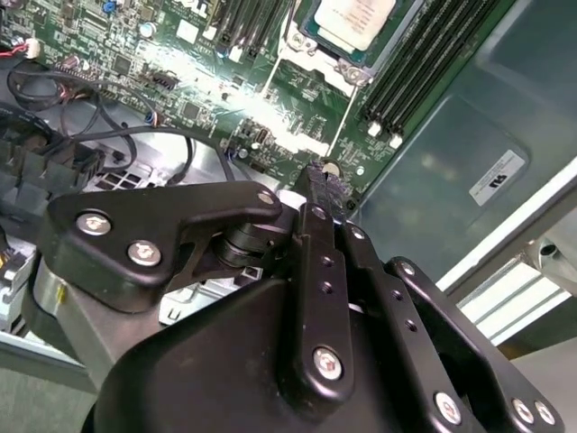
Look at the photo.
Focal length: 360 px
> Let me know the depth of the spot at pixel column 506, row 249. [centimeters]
16.2 centimeters
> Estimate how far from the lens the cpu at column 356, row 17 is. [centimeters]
23.6 centimeters
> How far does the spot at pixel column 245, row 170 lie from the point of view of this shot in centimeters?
32.4 centimeters
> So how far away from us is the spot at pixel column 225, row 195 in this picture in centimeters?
10.3 centimeters
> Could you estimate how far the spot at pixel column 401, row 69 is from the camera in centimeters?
26.0 centimeters
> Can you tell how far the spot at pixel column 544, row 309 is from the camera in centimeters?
42.9 centimeters
